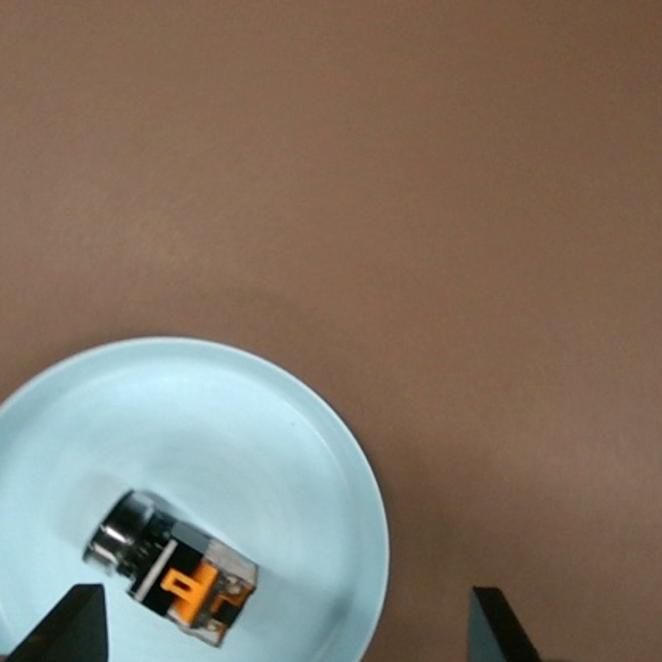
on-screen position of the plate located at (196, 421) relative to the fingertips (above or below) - Above.
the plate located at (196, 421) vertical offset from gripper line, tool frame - Up: 3.8 centimetres.
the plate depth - 27.1 centimetres.
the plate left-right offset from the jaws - Left: 4.7 centimetres.
